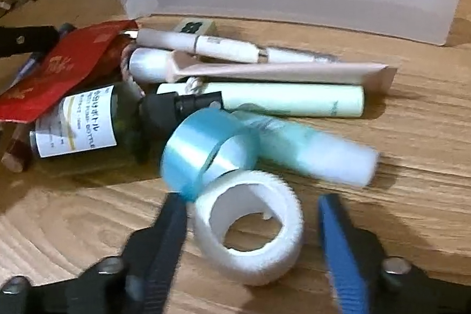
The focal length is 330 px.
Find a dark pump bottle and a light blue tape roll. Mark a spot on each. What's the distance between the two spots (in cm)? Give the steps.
Dark pump bottle: pixel (102, 128), depth ≈ 13.2 cm
Light blue tape roll: pixel (209, 145), depth ≈ 12.0 cm
Gap in the image plane ≈ 4.9 cm
Depth gap = 13.2 - 12.0 = 1.2 cm
Total distance = √(gap in the image plane² + depth gap²) = √(4.9² + 1.2²) = 5.0 cm
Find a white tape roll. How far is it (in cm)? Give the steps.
Pixel: (239, 194)
Opposite edges: (193, 227), (303, 227)
Size in pixels = 303 - 193 = 110 px
Physical size ≈ 3.7 cm
Distance from the camera = focal length × physical size / size in pixels = 330 × 3.7 / 110 = 11.1 cm
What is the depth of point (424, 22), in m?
0.187
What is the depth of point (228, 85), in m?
0.167
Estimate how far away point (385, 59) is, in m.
0.192
